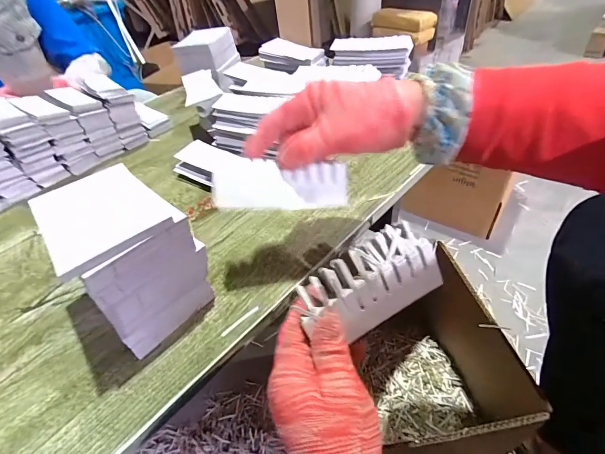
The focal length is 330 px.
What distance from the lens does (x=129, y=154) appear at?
0.550 metres

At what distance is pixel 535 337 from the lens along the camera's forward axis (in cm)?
74.6

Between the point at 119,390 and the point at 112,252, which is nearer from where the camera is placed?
the point at 112,252

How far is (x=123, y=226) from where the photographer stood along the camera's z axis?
0.822 feet

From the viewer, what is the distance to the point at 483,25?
2262 mm

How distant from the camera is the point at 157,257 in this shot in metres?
0.256

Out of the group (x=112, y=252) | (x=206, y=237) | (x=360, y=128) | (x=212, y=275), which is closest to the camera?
(x=112, y=252)

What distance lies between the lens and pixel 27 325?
0.314 metres

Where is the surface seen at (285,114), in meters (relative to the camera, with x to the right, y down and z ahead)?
(-0.015, -0.099, 0.291)

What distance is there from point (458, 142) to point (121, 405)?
1.115 ft

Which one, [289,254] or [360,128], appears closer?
[360,128]

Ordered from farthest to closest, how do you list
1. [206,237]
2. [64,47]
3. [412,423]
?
[64,47]
[412,423]
[206,237]

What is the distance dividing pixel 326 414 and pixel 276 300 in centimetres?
12.3

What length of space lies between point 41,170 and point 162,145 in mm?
171

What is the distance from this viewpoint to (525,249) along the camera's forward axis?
91.5 cm

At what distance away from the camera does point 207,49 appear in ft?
2.042

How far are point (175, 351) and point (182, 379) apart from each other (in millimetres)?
27

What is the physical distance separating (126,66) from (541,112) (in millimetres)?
1604

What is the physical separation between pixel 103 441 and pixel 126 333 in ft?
0.240

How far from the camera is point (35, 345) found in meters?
0.298

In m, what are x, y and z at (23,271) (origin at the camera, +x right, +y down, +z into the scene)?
(-0.310, 0.049, 0.368)

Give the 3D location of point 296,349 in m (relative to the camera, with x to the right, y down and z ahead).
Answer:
(-0.005, 0.087, 0.234)

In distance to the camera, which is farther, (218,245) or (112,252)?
(218,245)
